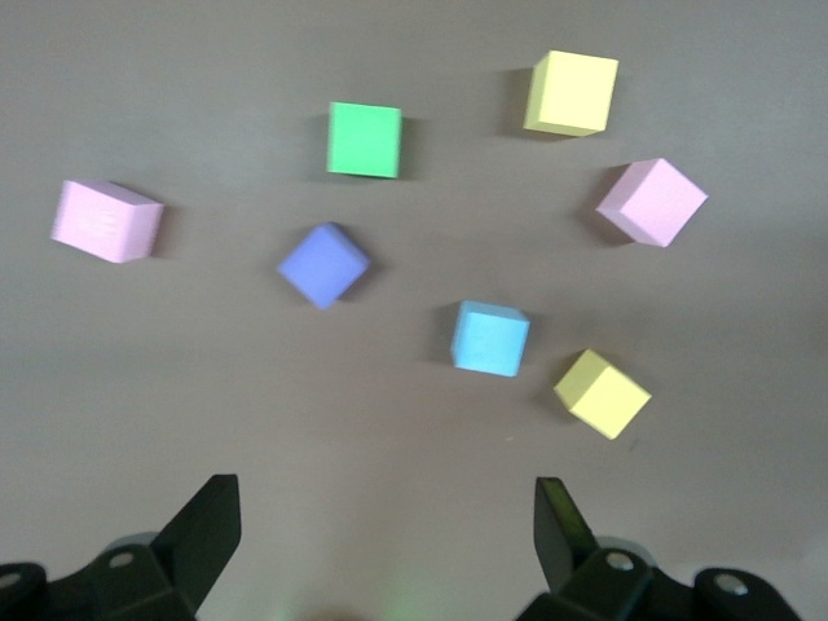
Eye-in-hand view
From the camera's view, does the pink block located at [108, 220] sit to the right or to the left of the yellow block located at [571, 93]?

left

Ignoring horizontal offset, is the small matte yellow foam cube located at [593, 388] down or up from the yellow block located at [571, 93] in the frame?

down

From the camera's view, to reach the pink block located at [108, 220], which way must the small matte yellow foam cube located at [593, 388] travel horizontally?

left

Toward which side of the picture must the light blue block located at [489, 333] be pushed to come into line with the gripper?

left

As the frame is displayed, does the pink block located at [108, 220] sit down or up from the small matte yellow foam cube located at [593, 388]?

up

Take the yellow block located at [571, 93] as the reference point: in the frame, is the light blue block located at [489, 333] up or down from it?

down

